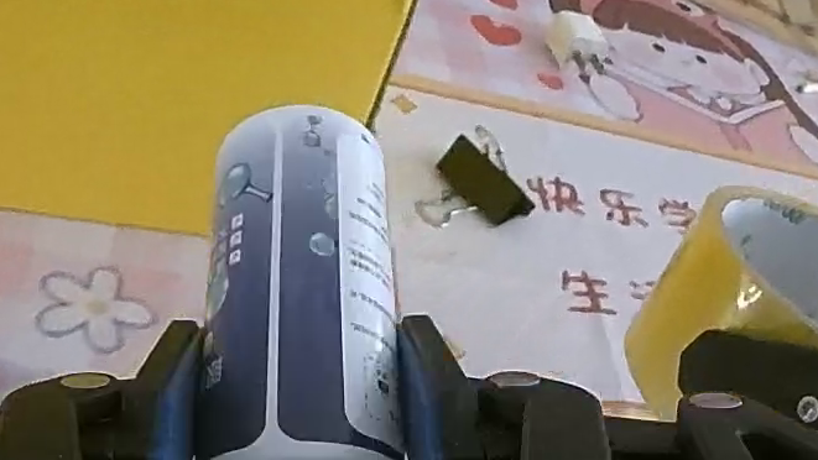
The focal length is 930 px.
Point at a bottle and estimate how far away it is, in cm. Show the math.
Position in the image: (305, 303)
Opposite edges: (201, 351), (397, 347)
Size in the image = sqrt((397 - 201)^2 + (351 - 347)^2) = 196 px
Physical size ≈ 2.8 cm
Depth = focal length * physical size / size in the image = 930 * 2.8 / 196 = 13.3 cm
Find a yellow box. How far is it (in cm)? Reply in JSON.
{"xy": [46, 30], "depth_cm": 27.5}
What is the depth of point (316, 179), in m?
0.150
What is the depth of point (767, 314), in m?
0.173
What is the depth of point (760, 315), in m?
0.174
